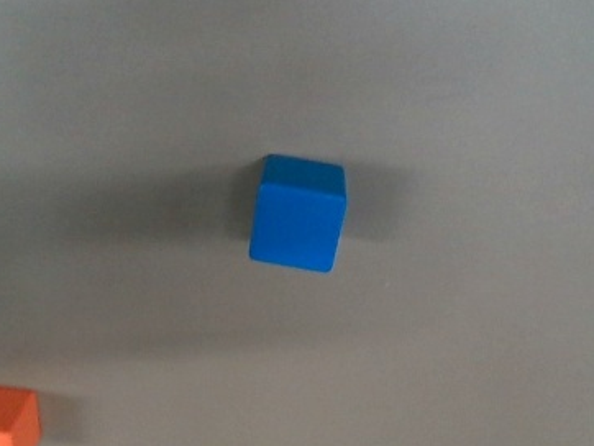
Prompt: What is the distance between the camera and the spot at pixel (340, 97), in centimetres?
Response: about 37.8 centimetres

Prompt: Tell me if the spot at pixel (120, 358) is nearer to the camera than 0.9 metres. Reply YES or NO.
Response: YES

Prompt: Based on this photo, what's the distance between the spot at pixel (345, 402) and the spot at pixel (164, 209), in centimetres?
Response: about 20.1 centimetres

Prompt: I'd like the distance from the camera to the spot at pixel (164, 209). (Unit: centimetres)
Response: about 41.3 centimetres

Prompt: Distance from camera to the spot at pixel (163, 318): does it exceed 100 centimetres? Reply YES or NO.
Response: NO

